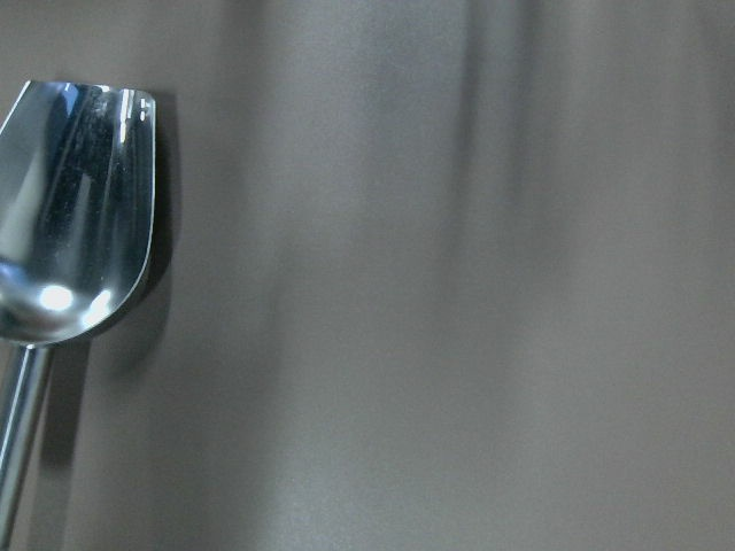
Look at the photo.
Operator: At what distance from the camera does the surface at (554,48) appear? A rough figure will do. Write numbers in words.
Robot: thirty-one centimetres
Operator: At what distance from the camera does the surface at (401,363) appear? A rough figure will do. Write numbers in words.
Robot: thirty centimetres
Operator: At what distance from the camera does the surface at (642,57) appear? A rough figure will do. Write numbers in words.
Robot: thirty-one centimetres
